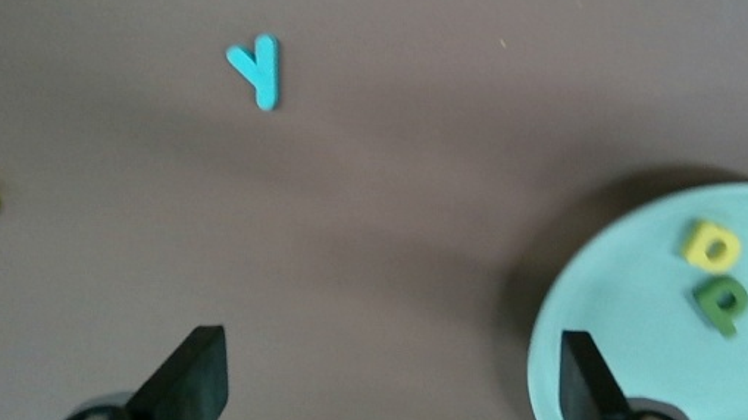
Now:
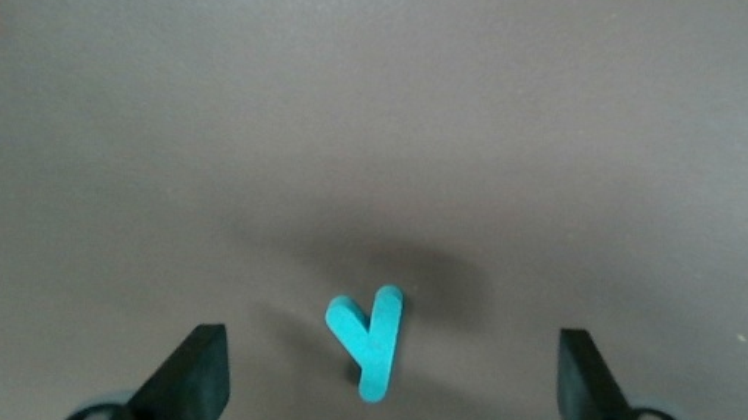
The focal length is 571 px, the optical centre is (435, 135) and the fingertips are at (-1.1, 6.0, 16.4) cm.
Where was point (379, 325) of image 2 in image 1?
[262, 58]
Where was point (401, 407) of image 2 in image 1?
[290, 115]
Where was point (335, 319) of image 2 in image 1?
[233, 58]
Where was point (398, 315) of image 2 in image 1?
[274, 51]
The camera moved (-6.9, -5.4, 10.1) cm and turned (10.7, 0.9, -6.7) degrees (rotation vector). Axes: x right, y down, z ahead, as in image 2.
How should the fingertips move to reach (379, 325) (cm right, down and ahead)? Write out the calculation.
In image 1: (262, 58)
Lens distortion: small
With the camera's turn undone = (262, 58) rotated by (-10.7, -0.9, 6.7) degrees = (258, 145)
Disparity in y = 145 - 325 = -180 px
Pixels from centre = 145 - 135 = 10 px
Depth = (focal length · move down - pixels from centre · move ahead) / disparity = (571 · (-5.4) - 10 · 10.1) / (-180) = (-3083.4 - 101) / (-180) = -3184.4 / (-180) = 17.7 cm
Right of the camera = (x - centre x) · depth / focal length = (379 - 435) · 17.7 / 571 = -1.7 cm
Down from the camera = (y - centre y) · depth / focal length = (325 - 135) · 17.7 / 571 = 5.9 cm
Offset = (right, down, depth) - fingertips = (-1.7, 5.9, 17.7) - (-1.1, 6.0, 16.4) = (-0.6, -0.1, 1.3) cm
Between the fingers? maybe
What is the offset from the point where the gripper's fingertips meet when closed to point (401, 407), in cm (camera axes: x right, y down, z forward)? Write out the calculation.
In image 1: (290, 115)
Lens distortion: small
With the camera's turn undone = (290, 115) rotated by (-10.7, -0.9, 6.7) degrees = (276, 205)
Disparity in y = 205 - 407 = -202 px
Pixels from centre = 205 - 135 = 70 px
Depth = (focal length · move down - pixels from centre · move ahead) / disparity = (571 · (-5.4) - 70 · 10.1) / (-202) = (-3083.4 - 707) / (-202) = -3790.4 / (-202) = 18.8 cm
Right of the camera = (x - centre x) · depth / focal length = (401 - 435) · 18.8 / 571 = -1.1 cm
Down from the camera = (y - centre y) · depth / focal length = (407 - 135) · 18.8 / 571 = 9.0 cm
Offset = (right, down, depth) - fingertips = (-1.1, 9.0, 18.8) - (-1.1, 6.0, 16.4) = (0.0, 3.0, 2.4) cm
Between the fingers? no
